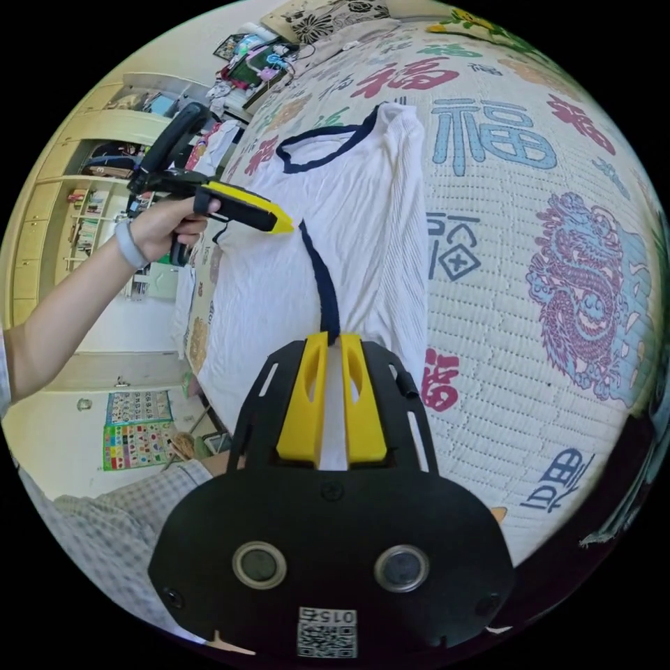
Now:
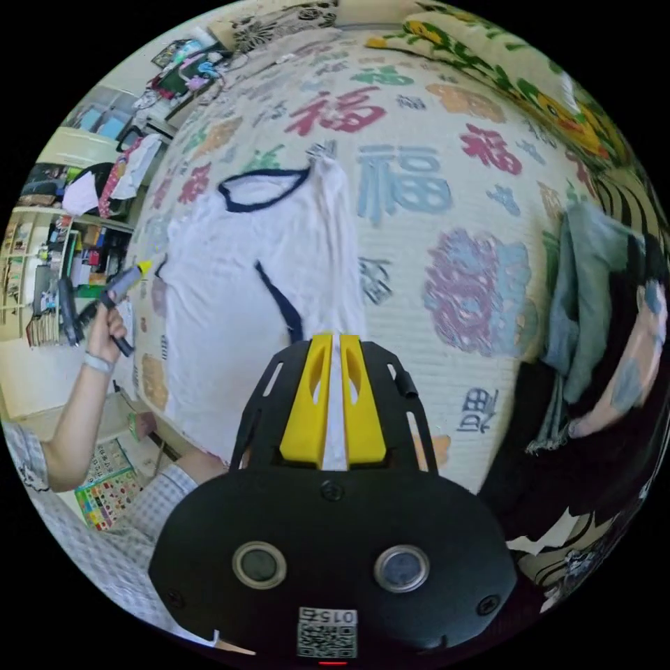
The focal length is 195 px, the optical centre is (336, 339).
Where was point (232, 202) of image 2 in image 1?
[290, 164]
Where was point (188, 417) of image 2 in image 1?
[216, 386]
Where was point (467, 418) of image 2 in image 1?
[541, 490]
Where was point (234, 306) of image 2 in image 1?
[274, 272]
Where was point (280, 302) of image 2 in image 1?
[318, 269]
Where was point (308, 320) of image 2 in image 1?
[351, 294]
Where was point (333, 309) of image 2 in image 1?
[388, 281]
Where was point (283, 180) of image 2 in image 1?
[344, 136]
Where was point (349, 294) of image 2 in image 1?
[414, 262]
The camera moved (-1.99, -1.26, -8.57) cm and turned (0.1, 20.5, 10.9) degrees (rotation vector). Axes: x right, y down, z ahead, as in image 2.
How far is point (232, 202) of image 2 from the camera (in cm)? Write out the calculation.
In image 1: (290, 164)
Lens distortion: too large to triangulate
Estimated depth: about 28.1 cm
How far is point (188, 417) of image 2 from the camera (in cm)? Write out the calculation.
In image 1: (216, 386)
Lens distortion: too large to triangulate
Estimated depth: about 35.9 cm
